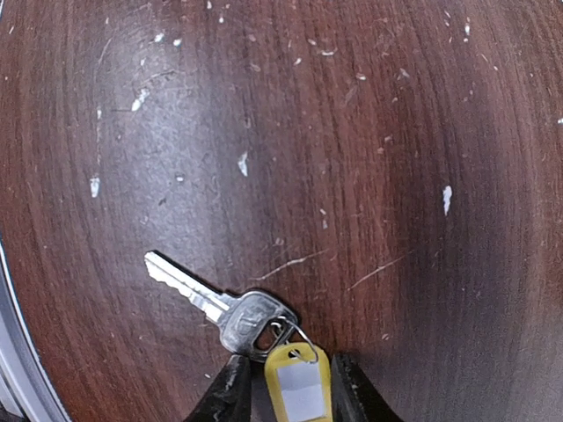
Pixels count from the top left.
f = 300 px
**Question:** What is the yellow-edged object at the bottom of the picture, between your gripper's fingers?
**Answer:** A key tag

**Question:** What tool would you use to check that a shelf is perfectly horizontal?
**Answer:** A spirit level

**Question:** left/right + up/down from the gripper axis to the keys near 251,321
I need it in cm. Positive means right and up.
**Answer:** [-1.3, +1.8]

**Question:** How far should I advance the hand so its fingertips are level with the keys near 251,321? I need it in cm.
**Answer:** 0.6

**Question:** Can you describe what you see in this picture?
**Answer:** A silver key with a yellow tag is lying on a worn, dark brown wooden surface, with the dark tips of my gripper on either side of the tag.

